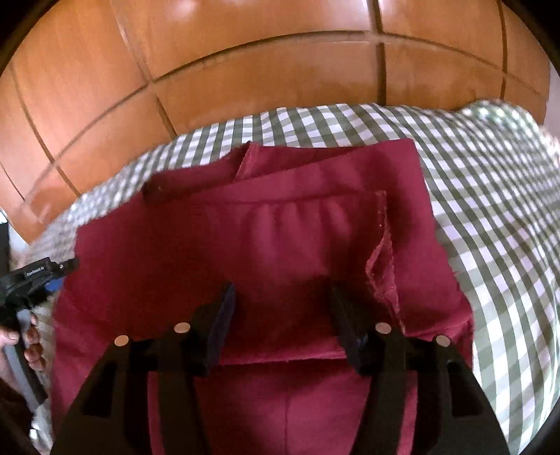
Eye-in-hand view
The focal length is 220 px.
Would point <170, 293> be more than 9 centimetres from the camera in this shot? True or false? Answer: True
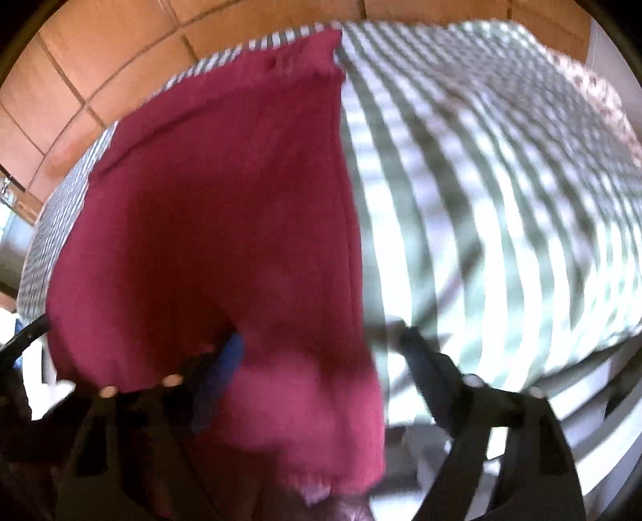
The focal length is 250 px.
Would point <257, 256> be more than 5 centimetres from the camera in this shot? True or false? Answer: True
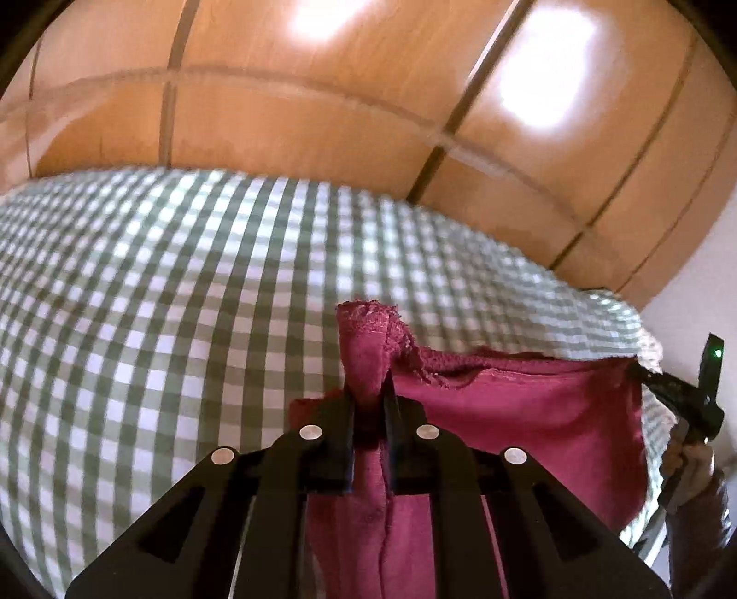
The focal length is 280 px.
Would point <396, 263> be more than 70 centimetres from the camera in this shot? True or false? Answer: False
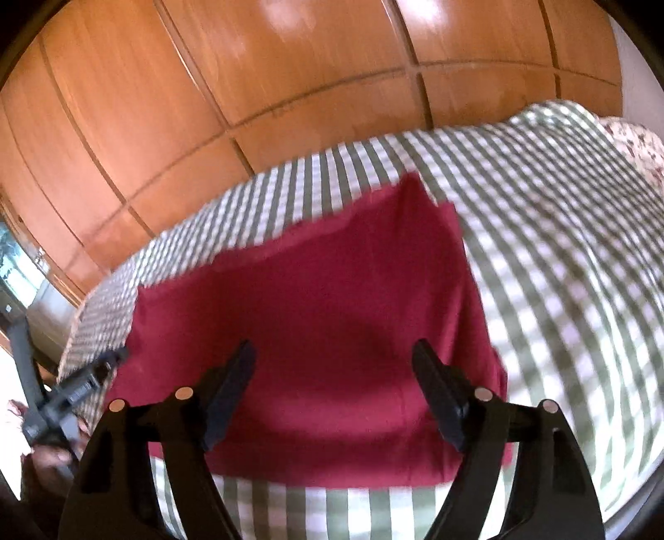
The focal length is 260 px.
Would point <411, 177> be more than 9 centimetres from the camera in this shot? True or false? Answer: True
